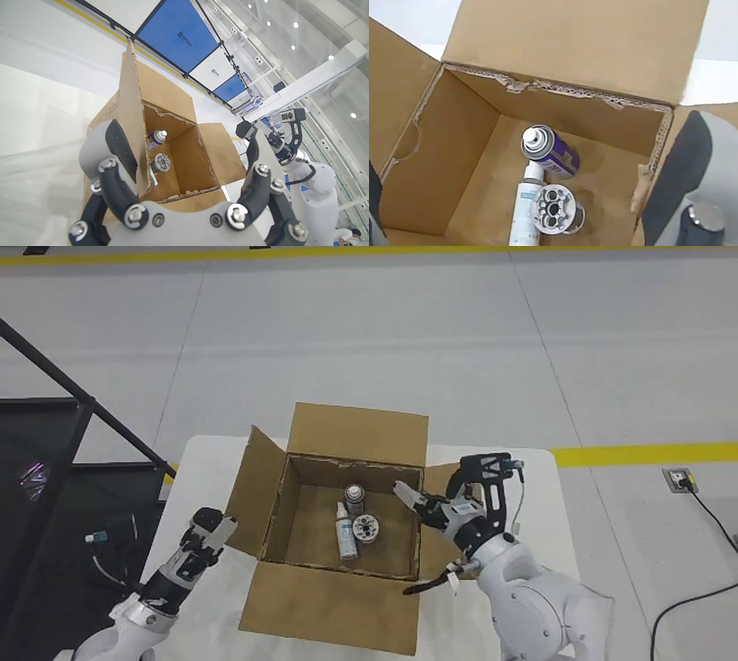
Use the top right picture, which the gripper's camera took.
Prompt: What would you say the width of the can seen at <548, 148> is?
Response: The can seen at <548, 148>: about 4.1 cm.

